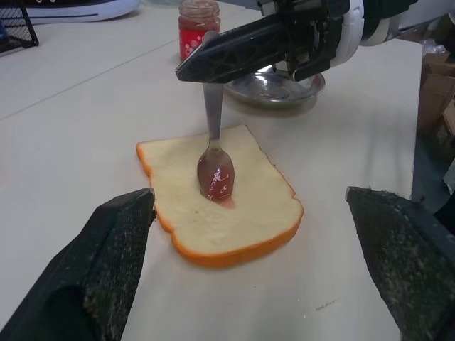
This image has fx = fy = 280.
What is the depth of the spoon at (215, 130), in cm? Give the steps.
Actual span: about 8.2 cm
Endpoints: (215, 84), (215, 201)
Apparent span = 201 - 84 = 117 px
Depth = focal length * actual span / apparent span = 280 * 8.2 / 117 = 19.6 cm
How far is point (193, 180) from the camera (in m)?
0.223
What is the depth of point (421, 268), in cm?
6.5
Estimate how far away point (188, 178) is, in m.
0.224
